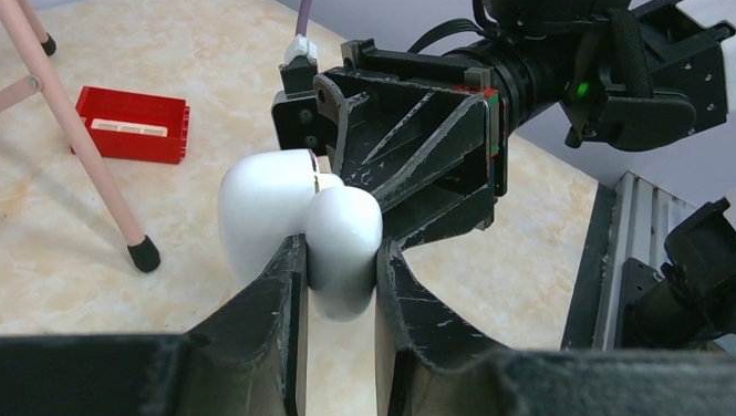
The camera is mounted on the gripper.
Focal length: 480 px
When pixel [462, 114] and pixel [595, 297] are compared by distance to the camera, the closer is pixel [462, 114].
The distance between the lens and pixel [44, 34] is 486mm.
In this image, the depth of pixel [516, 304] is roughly 477mm.
